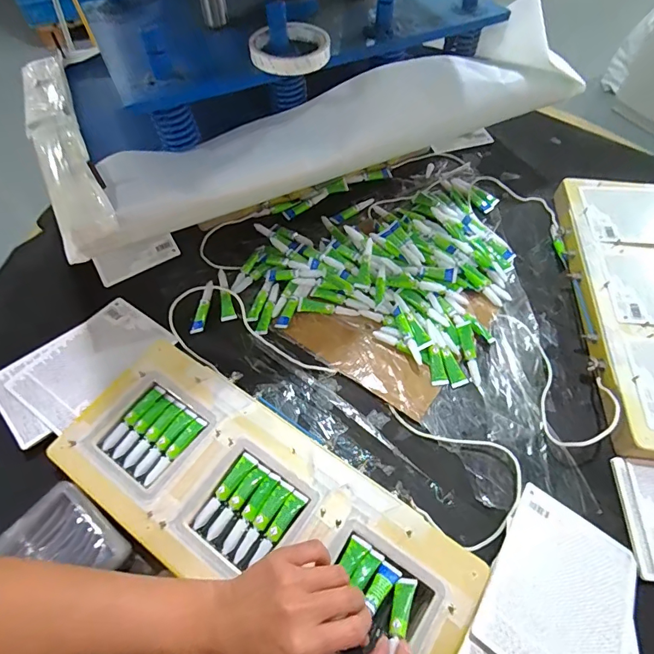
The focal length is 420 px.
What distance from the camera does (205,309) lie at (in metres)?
0.56

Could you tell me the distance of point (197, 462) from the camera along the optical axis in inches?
16.87

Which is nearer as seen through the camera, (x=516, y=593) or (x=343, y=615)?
(x=343, y=615)

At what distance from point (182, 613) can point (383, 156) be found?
1.727 ft

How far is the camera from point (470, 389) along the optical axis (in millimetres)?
508

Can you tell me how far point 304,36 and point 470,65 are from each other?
225 mm

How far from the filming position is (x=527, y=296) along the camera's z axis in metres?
0.57

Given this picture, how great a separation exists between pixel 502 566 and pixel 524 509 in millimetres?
66

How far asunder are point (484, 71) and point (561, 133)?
0.32 m

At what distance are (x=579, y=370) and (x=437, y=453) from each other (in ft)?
0.70

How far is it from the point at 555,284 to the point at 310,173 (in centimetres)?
37.2

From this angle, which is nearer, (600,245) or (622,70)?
(600,245)

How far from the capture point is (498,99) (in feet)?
1.84

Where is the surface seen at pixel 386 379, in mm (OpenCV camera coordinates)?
(73, 64, 511)

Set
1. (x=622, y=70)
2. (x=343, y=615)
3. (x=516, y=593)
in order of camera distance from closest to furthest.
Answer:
1. (x=343, y=615)
2. (x=516, y=593)
3. (x=622, y=70)

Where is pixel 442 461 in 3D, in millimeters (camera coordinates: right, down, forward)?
(127, 149, 464)

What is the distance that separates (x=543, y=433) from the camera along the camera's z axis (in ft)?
1.57

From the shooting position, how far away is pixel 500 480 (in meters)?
0.45

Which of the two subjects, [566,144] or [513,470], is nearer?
[513,470]

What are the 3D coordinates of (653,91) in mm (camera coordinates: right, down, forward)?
(1552, -1120, 1998)

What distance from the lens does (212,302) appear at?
22.29 inches

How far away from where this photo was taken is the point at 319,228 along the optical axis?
2.144 feet

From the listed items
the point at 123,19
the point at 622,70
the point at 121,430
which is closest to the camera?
the point at 121,430
